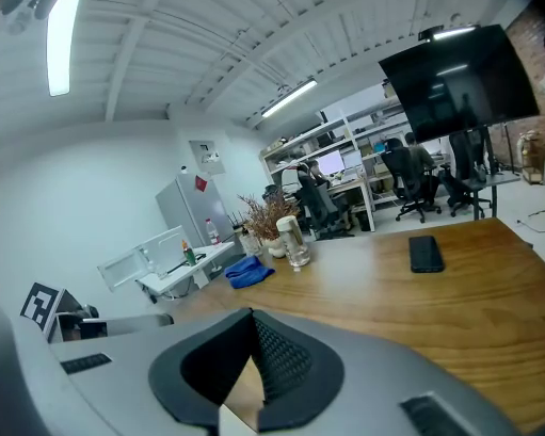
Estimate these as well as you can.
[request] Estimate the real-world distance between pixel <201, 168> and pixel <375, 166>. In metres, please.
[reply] 2.96
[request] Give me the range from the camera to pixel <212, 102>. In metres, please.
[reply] 2.31
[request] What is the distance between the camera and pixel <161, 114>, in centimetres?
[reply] 204
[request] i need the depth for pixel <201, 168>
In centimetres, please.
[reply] 221
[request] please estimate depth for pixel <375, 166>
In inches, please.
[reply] 105
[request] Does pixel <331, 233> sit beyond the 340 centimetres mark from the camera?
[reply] no
